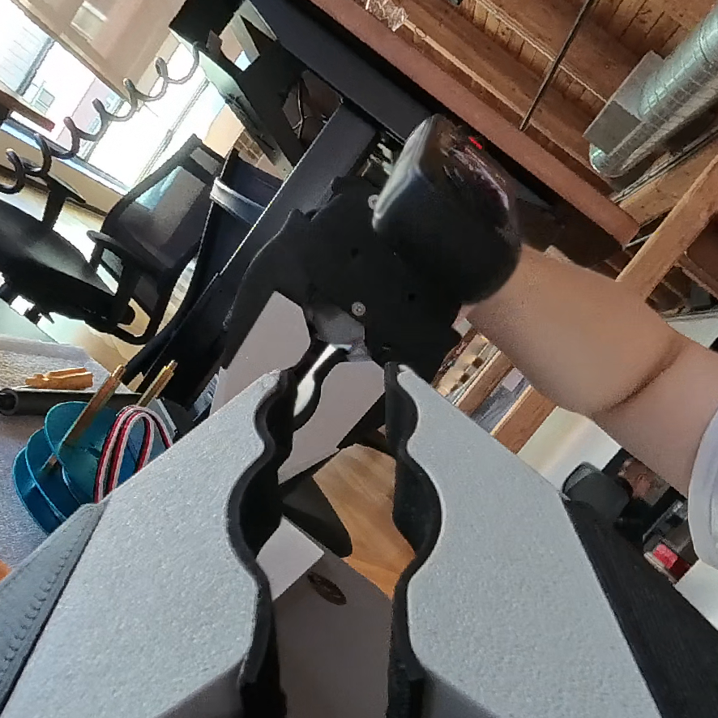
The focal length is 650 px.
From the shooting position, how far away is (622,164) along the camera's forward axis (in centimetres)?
480.8

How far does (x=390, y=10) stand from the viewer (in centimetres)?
94.1

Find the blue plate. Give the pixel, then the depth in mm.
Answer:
(63, 467), 297 mm

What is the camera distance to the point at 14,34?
4871 millimetres

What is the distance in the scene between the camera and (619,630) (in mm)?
73

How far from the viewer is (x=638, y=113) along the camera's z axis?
406.3 cm

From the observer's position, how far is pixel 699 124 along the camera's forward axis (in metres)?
4.544

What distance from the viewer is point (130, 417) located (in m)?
0.266
